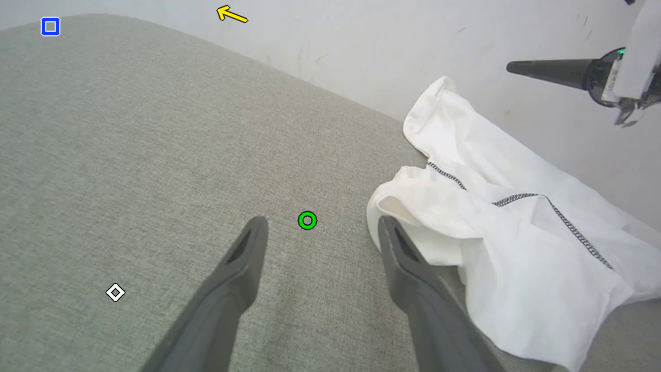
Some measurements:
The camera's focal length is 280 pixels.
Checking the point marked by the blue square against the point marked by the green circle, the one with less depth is the point marked by the green circle.
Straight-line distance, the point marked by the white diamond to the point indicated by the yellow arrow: 21 inches.
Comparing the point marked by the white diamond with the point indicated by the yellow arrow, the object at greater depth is the point indicated by the yellow arrow.
